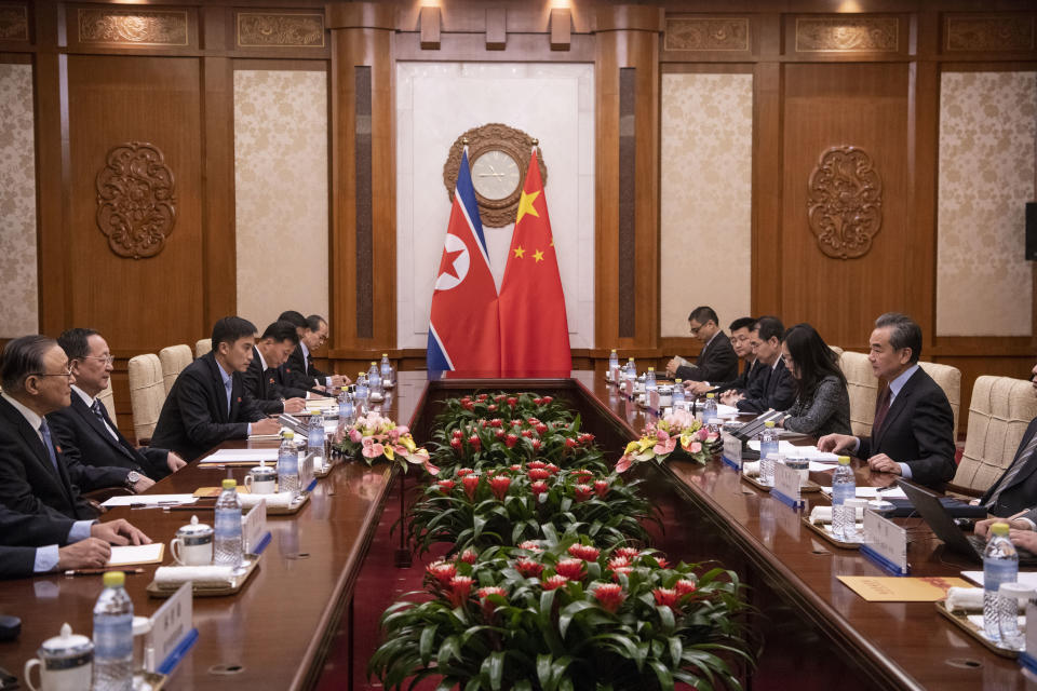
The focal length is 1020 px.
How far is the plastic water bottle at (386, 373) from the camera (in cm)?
657.2
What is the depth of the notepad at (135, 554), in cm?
223.4
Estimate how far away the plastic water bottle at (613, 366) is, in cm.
655.5
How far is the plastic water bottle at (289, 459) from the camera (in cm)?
281.8
